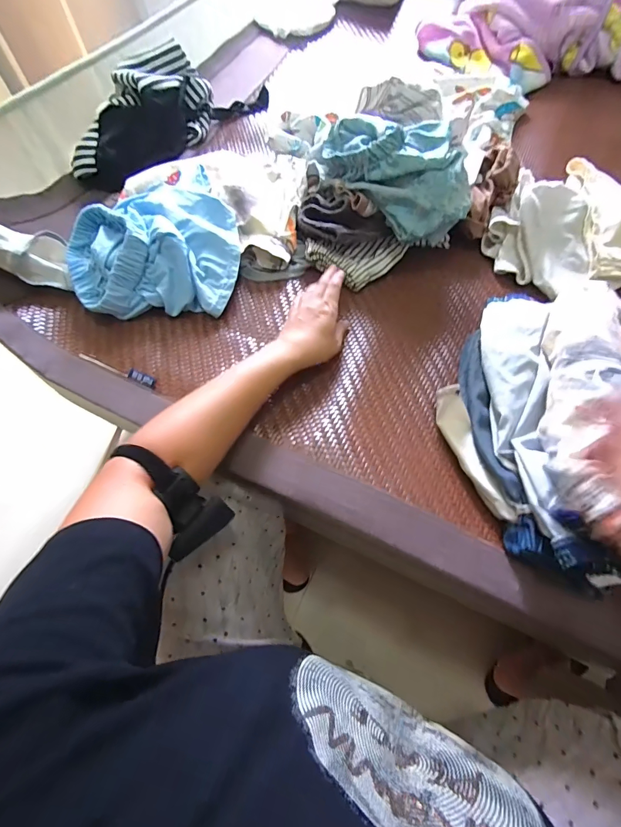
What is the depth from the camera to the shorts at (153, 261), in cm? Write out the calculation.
Edges: (66, 253), (240, 253)
Physical size parallel to the image plane ≈ 24.4 cm
Size in the image = 240 − 66 = 174 px
Focal length ≈ 380 px
Distance = focal length × physical size ÷ size in the image = 380 × 24.4 ÷ 174 = 53.3 cm
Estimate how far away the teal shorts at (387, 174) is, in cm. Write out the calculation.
Edges: (312, 157), (464, 157)
Physical size parallel to the image plane ≈ 21.1 cm
Size in the image = 464 − 312 = 152 px
Distance = focal length × physical size ÷ size in the image = 380 × 21.1 ÷ 152 = 52.8 cm
